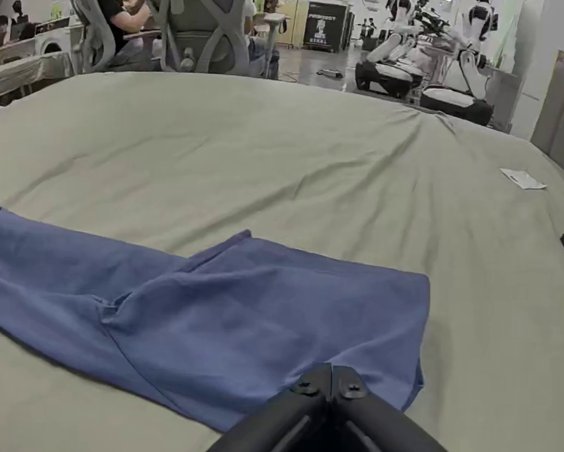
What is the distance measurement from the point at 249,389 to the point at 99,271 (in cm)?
15.8

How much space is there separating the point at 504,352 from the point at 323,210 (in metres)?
0.252

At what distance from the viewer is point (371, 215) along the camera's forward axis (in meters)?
0.370

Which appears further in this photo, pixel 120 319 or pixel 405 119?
pixel 405 119

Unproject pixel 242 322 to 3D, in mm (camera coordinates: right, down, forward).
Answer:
(-24, 54, 171)

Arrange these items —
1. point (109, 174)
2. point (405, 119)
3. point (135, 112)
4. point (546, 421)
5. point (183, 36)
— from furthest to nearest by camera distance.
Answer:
point (183, 36) > point (405, 119) > point (135, 112) > point (109, 174) > point (546, 421)

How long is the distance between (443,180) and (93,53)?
1848 millimetres

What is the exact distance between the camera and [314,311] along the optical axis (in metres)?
0.169

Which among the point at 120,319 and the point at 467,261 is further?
the point at 467,261

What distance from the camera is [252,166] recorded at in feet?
1.472

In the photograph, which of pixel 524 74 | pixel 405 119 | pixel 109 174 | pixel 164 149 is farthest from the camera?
pixel 524 74

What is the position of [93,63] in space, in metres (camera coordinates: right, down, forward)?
(-1.098, -0.892, 1.408)

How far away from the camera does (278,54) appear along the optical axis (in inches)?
67.64

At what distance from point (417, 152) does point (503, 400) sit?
0.500m

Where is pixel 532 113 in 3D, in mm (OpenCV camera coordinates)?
(2347, -1117, 2161)

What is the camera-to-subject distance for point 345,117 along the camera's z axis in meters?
0.703

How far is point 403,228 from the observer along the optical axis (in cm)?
35.3

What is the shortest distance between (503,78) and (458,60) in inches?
29.16

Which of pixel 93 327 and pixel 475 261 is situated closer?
pixel 93 327

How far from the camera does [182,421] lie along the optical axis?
167mm

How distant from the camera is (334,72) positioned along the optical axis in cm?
413.8

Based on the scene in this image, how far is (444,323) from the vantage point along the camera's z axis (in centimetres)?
24.0

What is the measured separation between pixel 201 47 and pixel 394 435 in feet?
4.729
